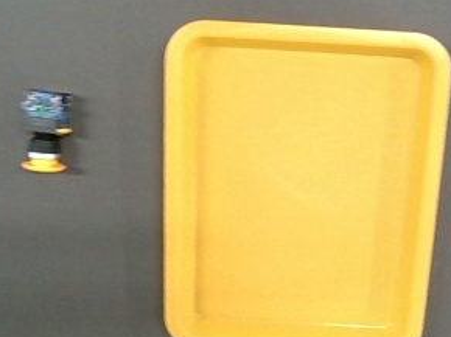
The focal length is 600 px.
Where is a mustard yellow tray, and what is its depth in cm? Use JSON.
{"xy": [307, 131], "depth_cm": 60.1}
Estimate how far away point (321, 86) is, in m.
0.59
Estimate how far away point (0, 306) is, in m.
0.66
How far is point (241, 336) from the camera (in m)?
0.64
